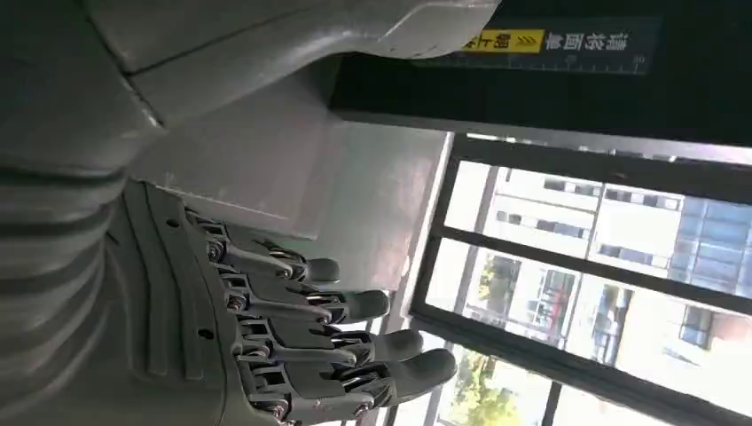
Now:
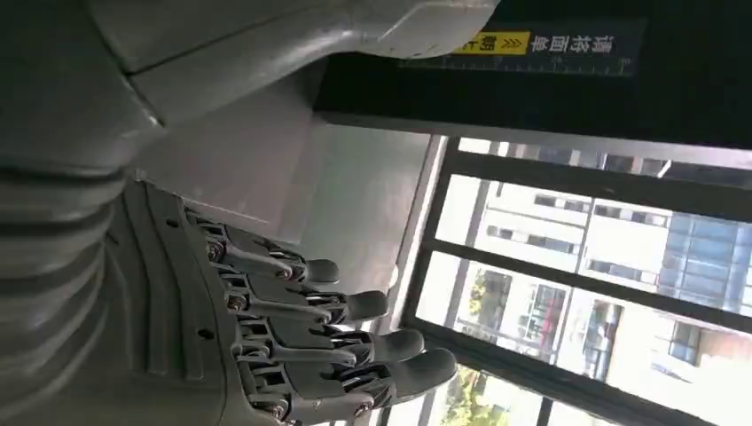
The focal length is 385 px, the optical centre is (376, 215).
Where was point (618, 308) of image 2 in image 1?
[628, 292]
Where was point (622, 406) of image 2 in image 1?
[631, 390]
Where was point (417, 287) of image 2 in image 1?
[426, 273]
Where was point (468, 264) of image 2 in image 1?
[477, 250]
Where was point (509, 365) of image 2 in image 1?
[518, 349]
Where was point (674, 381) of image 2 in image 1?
[684, 365]
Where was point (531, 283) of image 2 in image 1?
[540, 268]
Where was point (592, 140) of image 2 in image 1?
[605, 139]
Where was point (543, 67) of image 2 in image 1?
[556, 66]
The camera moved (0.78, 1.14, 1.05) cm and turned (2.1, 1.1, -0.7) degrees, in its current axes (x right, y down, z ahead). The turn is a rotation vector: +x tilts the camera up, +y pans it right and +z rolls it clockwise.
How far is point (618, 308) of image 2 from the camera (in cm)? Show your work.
Same point in image 1: (628, 292)
Lens distortion: small
With the camera's turn undone = (628, 292) rotated by (-2.1, -1.1, 0.7) degrees = (619, 309)
Disparity in x = 619 - 618 = 1 px, too small to triangulate
Depth: about 211.6 cm
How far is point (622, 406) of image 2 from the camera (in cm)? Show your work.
Same point in image 1: (631, 390)
Lens distortion: small
With the camera's turn undone = (631, 390) rotated by (-2.1, -1.1, 0.7) degrees = (623, 408)
Disparity in y = 408 - 406 = 2 px, too small to triangulate
Depth: about 193.3 cm
